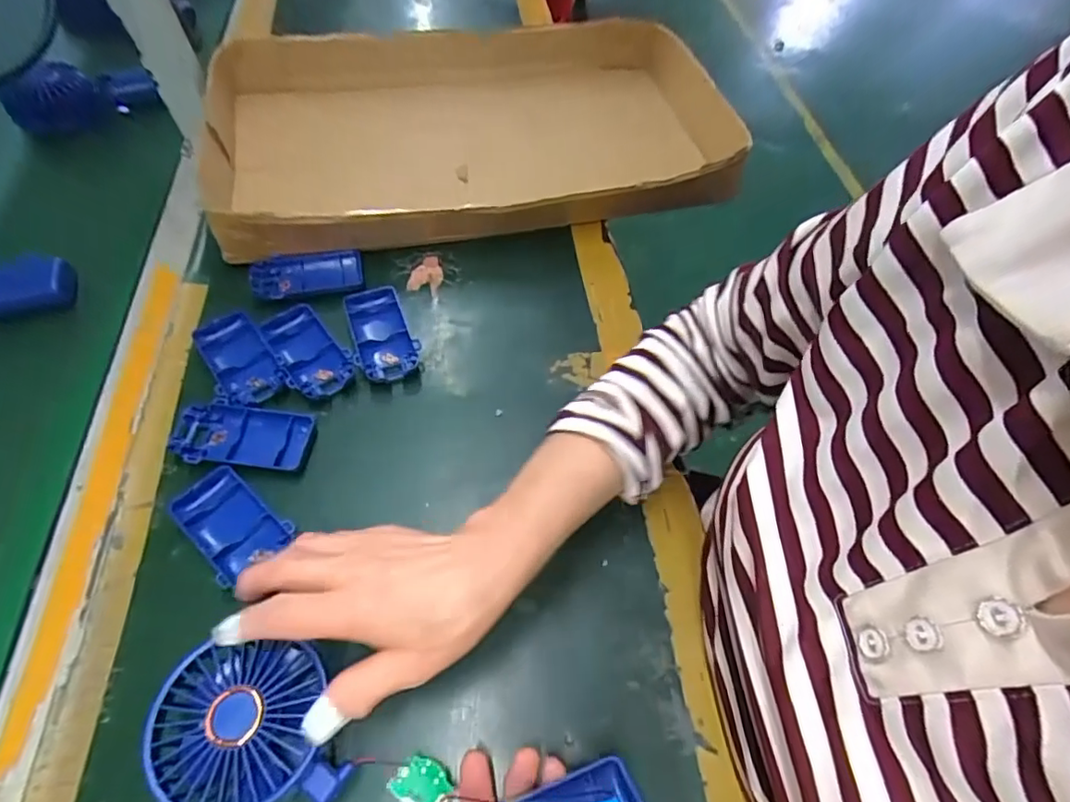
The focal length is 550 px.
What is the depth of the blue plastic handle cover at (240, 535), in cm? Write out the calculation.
Opposite edges: (213, 470), (276, 550)
Physical size ≈ 6.8 cm
Size in the image = √((276 - 213)² + (550 - 470)²) = 102 px
Depth = focal length · physical size / size in the image = 550 · 6.8 / 102 = 36.7 cm
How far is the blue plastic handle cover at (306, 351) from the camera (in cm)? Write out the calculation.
Opposite edges: (282, 312), (334, 396)
Physical size ≈ 7.9 cm
Size in the image = √((334 - 282)² + (396 - 312)²) = 99 px
Depth = focal length · physical size / size in the image = 550 · 7.9 / 99 = 43.9 cm
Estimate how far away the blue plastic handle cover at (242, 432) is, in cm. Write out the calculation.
Opposite edges: (175, 428), (313, 441)
Physical size ≈ 10.0 cm
Size in the image = √((313 - 175)² + (441 - 428)²) = 139 px
Depth = focal length · physical size / size in the image = 550 · 10.0 / 139 = 39.6 cm
